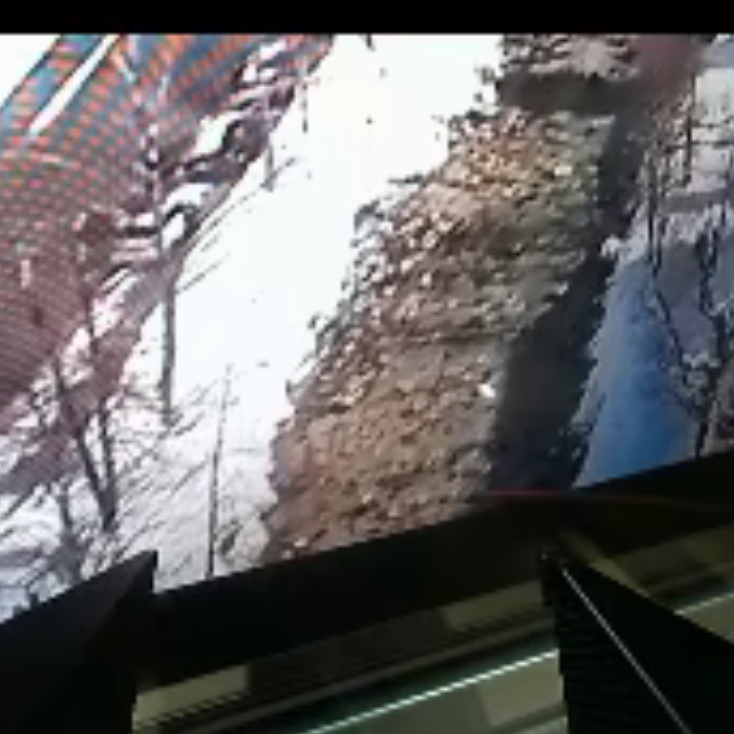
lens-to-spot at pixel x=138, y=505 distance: 10.4 in
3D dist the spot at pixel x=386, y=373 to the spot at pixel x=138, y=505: 3.0 in
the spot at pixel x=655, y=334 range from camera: 12.4 in
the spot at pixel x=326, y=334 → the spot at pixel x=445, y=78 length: 2.7 in
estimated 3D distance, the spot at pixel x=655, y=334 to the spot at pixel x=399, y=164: 4.2 in
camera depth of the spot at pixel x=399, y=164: 10.1 in
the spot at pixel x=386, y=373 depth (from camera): 11.0 in
